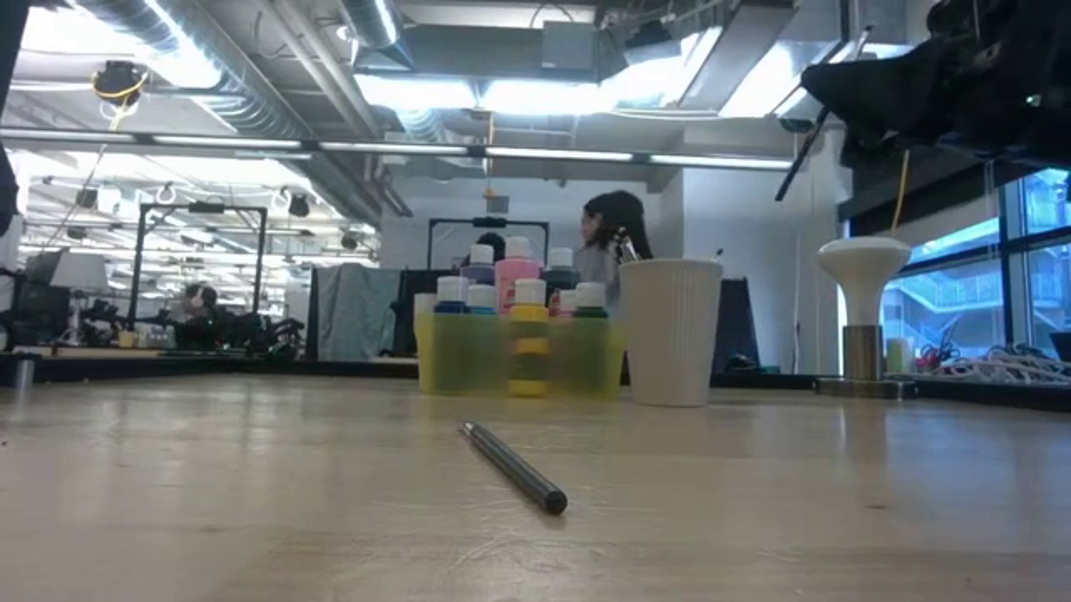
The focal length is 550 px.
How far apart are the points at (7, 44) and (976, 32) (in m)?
0.68
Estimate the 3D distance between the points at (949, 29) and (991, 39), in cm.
3.7
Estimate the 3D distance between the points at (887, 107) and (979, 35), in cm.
7.4
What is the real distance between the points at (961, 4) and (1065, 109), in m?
0.10
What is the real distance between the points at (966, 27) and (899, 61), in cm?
5.7
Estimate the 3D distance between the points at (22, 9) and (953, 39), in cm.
67.9
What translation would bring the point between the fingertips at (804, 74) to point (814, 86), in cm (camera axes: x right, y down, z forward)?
0.6, 1.0, -0.3
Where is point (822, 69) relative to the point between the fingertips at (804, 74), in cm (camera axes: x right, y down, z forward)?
0.9, 0.0, -0.9
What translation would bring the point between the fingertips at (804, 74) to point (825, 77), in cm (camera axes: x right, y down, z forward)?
1.0, 0.6, -1.0
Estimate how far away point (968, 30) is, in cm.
37.3
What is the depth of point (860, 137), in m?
0.41
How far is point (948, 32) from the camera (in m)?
0.39
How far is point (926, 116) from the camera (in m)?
0.37
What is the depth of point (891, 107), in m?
0.37
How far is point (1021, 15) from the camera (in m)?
0.29
